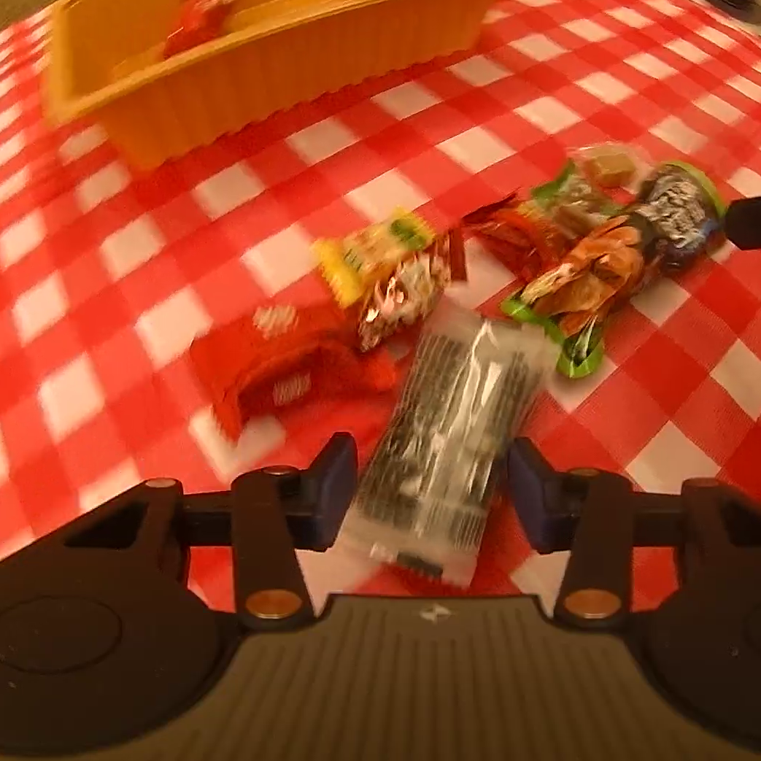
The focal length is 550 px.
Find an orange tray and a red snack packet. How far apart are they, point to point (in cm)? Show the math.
Orange tray: at (368, 13), depth ≈ 23.8 cm
Red snack packet: at (279, 356), depth ≈ 17.0 cm
Difference across the image ≈ 16.3 cm
Depth difference = 23.8 - 17.0 = 6.8 cm
Total distance = sqrt(difference across the image^2 + depth difference^2) = sqrt(16.3^2 + 6.8^2) = 17.7 cm
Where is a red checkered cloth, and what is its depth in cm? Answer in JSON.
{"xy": [44, 287], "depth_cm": 21.1}
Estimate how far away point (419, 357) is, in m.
0.171
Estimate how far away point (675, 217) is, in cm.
20.6
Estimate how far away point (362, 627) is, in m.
0.057
